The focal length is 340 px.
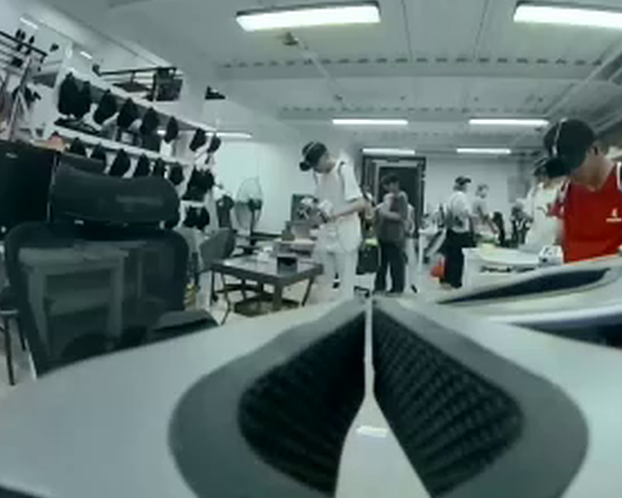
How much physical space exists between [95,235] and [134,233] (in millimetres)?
117

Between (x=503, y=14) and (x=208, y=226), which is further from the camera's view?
(x=208, y=226)

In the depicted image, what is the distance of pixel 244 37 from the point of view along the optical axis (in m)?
3.240

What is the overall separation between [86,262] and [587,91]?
5.182 m

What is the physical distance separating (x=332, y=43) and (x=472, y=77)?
169.2 centimetres

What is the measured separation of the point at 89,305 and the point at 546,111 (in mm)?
5373

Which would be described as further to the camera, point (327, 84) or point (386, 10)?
point (327, 84)

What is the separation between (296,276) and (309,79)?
2916 mm

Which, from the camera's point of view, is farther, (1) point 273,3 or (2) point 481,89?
(2) point 481,89

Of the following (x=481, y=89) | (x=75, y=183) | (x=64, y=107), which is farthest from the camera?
(x=481, y=89)

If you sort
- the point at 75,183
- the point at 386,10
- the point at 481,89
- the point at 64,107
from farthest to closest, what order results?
the point at 481,89, the point at 386,10, the point at 64,107, the point at 75,183

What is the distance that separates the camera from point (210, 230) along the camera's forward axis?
3600mm

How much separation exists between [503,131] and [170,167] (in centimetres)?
449.2

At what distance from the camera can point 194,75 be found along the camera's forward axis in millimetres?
3868

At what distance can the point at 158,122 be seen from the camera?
2.836m

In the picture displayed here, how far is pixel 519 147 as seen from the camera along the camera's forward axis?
4.392 metres

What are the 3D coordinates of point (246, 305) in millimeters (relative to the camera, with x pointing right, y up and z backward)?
(-484, -433, -2691)

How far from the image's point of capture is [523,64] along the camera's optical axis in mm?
3011

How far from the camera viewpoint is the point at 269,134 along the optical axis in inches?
200.35

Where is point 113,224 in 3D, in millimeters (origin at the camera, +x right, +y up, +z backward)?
(-562, 45, -939)

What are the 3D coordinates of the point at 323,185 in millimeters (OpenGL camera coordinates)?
(88, 465, -2535)

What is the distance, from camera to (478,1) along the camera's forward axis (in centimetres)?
203.9

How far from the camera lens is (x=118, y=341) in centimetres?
92.0
